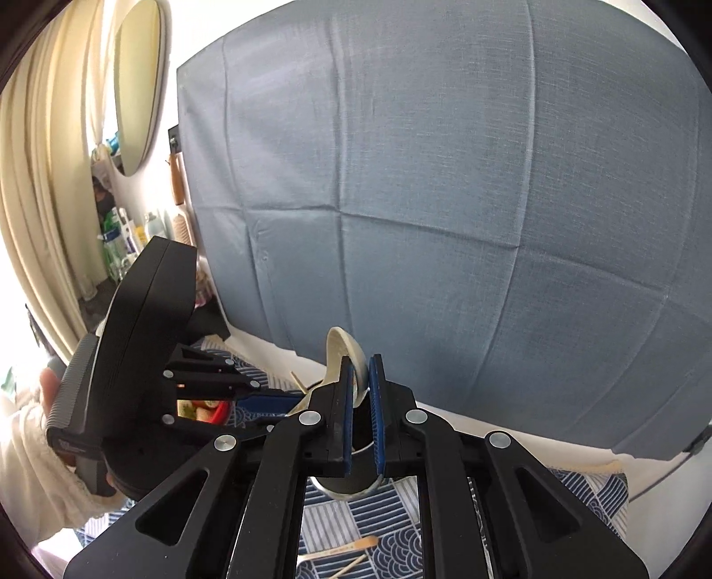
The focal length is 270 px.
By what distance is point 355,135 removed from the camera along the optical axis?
0.857 ft

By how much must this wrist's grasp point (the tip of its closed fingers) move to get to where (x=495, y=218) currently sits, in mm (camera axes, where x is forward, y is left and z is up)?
(106, -136, 112)

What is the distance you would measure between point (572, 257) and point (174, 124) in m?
0.696

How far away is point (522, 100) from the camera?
0.534 feet

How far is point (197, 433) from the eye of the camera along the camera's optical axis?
0.109 metres

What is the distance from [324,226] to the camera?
339mm

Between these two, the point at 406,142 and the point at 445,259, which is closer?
the point at 406,142

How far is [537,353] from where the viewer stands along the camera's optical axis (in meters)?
0.278

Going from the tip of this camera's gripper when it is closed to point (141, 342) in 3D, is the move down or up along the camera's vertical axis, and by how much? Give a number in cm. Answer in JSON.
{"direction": "up", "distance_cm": 2.2}

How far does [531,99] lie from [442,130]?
0.096 meters

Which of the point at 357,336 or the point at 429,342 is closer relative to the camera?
the point at 429,342

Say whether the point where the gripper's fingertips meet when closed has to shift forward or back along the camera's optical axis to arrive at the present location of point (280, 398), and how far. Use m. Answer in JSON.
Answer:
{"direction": "forward", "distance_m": 0.056}

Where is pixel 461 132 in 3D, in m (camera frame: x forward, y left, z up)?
(0.210, -0.100, 0.153)

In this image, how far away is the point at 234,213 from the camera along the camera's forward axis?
41.9 centimetres

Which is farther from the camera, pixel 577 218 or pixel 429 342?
pixel 429 342

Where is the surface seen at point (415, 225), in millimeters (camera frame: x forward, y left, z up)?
(282, -65, 76)

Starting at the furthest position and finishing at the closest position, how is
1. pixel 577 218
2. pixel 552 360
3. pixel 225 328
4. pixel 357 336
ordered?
pixel 225 328 > pixel 357 336 > pixel 552 360 > pixel 577 218

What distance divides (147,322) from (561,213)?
0.301 metres

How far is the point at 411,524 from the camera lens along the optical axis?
0.271m

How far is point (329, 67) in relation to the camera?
22.6 cm

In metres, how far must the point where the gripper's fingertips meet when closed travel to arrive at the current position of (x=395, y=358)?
0.290

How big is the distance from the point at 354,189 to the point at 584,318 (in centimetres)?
30.3

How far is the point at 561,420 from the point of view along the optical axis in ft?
0.994

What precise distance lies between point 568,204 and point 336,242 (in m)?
0.274

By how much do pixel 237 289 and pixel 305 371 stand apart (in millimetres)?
219

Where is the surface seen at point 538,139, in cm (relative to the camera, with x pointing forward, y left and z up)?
(17.5, -16.6, 14.1)

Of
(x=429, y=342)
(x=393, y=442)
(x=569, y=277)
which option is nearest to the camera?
(x=393, y=442)
